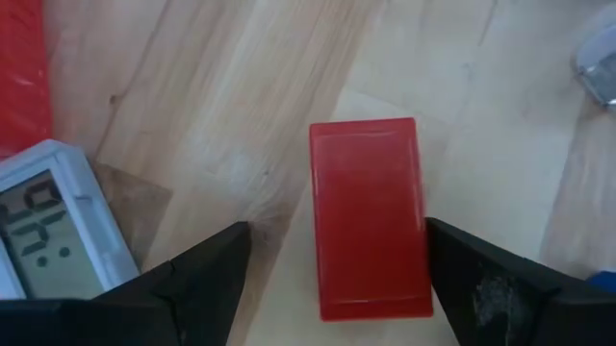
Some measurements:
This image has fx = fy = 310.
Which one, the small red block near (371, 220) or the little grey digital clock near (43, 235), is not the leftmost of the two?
The small red block

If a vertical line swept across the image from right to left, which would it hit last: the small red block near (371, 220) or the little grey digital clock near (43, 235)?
The little grey digital clock

